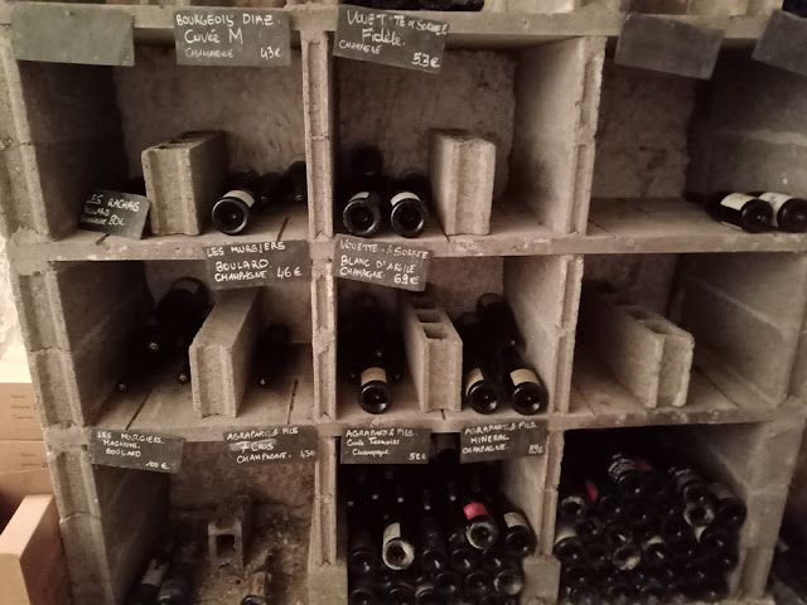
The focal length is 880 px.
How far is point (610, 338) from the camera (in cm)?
218.2
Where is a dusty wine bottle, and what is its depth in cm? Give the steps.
Location: (477, 366)
Endpoints: (467, 313), (484, 412)
Apparent size = sqrt((484 - 467)^2 + (412 - 313)^2) = 100 px
True size: about 23.6 cm
Depth = focal length * true size / apparent size = 880 * 23.6 / 100 = 207.7 cm
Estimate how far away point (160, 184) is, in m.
1.85
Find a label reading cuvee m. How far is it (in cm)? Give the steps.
Location: (232, 37)
Endpoints: (174, 35), (290, 39)
Apparent size = sqrt((290 - 174)^2 + (39 - 35)^2) = 116 px
True size: about 22.7 cm
Depth = focal length * true size / apparent size = 880 * 22.7 / 116 = 172.2 cm
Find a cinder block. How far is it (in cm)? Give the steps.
Location: (225, 353)
Endpoints: (208, 415), (242, 290)
Apparent size = sqrt((242 - 208)^2 + (415 - 290)^2) = 130 px
True size: about 28.9 cm
Depth = focal length * true size / apparent size = 880 * 28.9 / 130 = 195.6 cm
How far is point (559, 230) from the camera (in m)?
1.90
